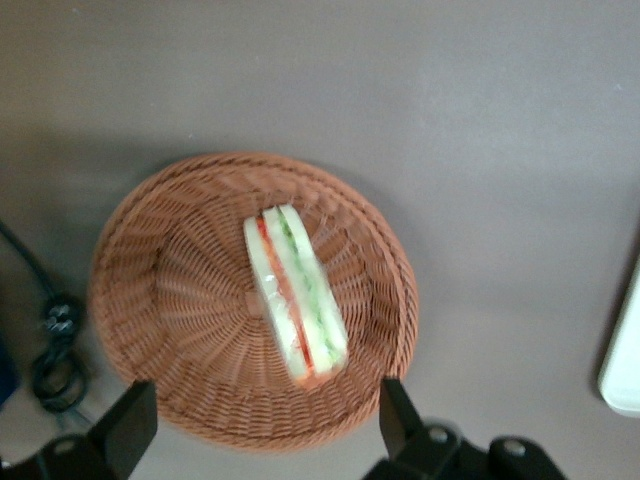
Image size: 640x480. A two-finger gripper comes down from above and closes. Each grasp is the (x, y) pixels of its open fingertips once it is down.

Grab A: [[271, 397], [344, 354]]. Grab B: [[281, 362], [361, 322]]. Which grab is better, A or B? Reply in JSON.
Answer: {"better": "B", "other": "finger_hits_object"}

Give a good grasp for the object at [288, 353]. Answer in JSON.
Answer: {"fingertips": [[280, 361], [356, 317]]}

